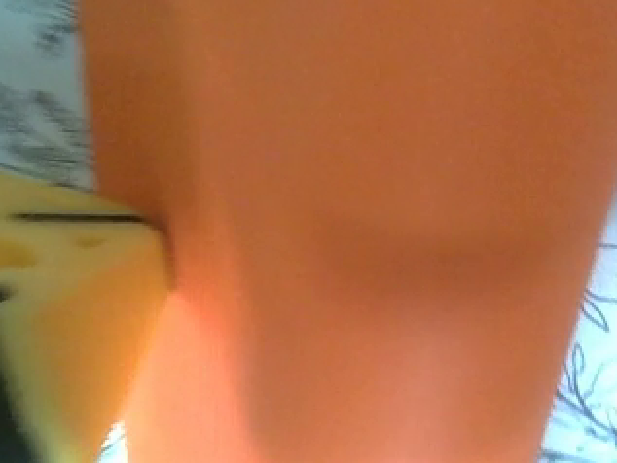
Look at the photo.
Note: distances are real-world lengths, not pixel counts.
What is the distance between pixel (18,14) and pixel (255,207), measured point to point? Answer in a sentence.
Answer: The direct distance between pixel (18,14) and pixel (255,207) works out to 0.051 m.
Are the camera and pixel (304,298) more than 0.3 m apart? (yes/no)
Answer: no
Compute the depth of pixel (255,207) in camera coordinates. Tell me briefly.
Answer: From the lens, pixel (255,207) is about 0.111 m away.
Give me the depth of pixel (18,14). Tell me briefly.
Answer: The range from the camera to pixel (18,14) is 0.125 m.
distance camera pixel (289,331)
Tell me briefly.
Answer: The camera sees pixel (289,331) at a depth of 0.114 m.
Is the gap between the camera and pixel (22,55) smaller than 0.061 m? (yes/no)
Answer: no
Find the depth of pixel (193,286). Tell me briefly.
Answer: The camera is separated from pixel (193,286) by 0.126 m.
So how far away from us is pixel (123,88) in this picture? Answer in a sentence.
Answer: Relative to the camera, pixel (123,88) sits at a depth of 0.120 m.
